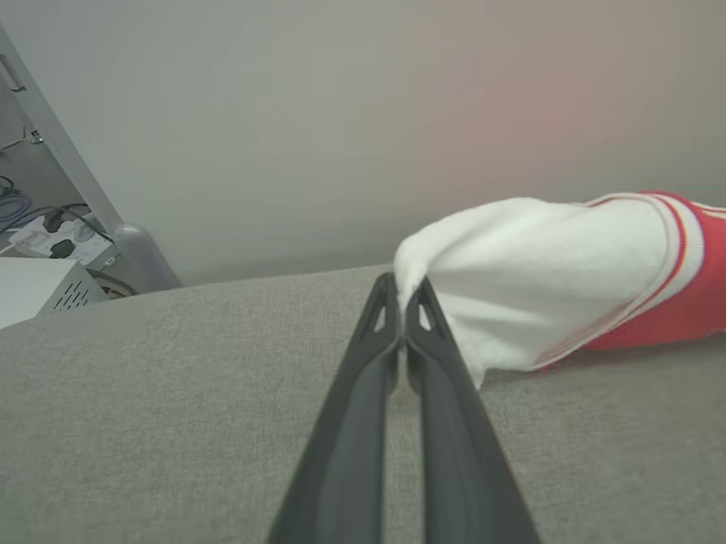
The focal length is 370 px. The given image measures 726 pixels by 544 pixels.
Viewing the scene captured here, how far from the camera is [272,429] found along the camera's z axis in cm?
19.6

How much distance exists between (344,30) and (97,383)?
0.336 meters

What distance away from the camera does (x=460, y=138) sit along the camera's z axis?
0.420 metres

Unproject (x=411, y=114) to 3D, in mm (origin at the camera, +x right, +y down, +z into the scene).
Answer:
(52, -172, 394)

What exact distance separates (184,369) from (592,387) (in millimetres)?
237

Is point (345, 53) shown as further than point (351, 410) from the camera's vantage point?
Yes

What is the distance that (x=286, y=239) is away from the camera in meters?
0.521

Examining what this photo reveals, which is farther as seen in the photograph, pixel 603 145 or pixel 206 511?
pixel 603 145

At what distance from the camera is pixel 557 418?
7.51 inches

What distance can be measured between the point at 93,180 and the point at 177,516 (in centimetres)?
41.3

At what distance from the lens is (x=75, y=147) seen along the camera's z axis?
1.319 feet

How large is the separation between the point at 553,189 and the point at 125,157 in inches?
20.80

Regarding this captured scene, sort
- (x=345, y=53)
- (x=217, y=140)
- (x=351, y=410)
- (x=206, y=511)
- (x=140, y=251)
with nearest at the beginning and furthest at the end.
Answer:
(x=351, y=410) → (x=206, y=511) → (x=345, y=53) → (x=217, y=140) → (x=140, y=251)

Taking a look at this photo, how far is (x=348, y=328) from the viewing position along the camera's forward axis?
9.50 inches

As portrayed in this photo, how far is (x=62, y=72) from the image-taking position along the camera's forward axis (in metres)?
0.342

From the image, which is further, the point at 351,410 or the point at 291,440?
the point at 291,440

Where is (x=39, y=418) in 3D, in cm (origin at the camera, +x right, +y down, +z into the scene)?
(-17.9, 8.2, 21.0)

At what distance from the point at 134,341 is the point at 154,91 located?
0.256 meters

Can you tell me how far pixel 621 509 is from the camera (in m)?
0.160

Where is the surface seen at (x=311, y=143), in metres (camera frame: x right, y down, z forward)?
(-0.057, -0.145, 0.415)

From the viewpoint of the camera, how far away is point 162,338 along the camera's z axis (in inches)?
9.67

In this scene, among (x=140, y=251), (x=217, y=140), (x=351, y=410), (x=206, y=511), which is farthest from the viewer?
(x=140, y=251)

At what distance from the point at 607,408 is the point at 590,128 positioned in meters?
0.363
